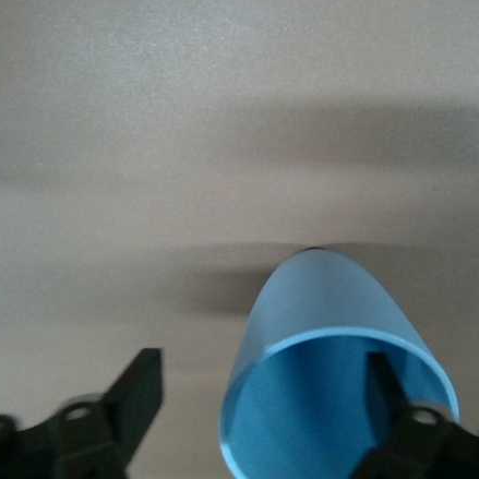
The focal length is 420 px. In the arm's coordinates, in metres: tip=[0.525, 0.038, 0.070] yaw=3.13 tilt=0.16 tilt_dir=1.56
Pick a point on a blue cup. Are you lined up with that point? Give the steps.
Blue cup: at (320, 316)
Where the gripper would land: (271, 297)
Offset right in the image ≈ 0.021 m
Offset up in the image ≈ 0.037 m (as if seen from straight overhead; perspective puts the point's pixel below the landing spot)
Image right, in the arm's axes = (cos(yaw), sin(yaw)) = (cos(3.13), sin(3.13)) = (-1.000, 0.012)
Image up, in the arm's axes = (-sin(yaw), cos(yaw)) = (-0.012, -1.000)
Move = offset right · image right + offset up · image up = 0.021 · (-1.000, 0.012) + 0.037 · (-0.012, -1.000) = (-0.021, -0.037) m
Goal = tip + move = (0.525, 0.038) + (-0.021, -0.037) = (0.504, 0.001) m
Length of the move = √((-0.021)² + (-0.037)²) = 0.043 m
Lined up (within 0.02 m)? 0.043 ≥ 0.02, so no
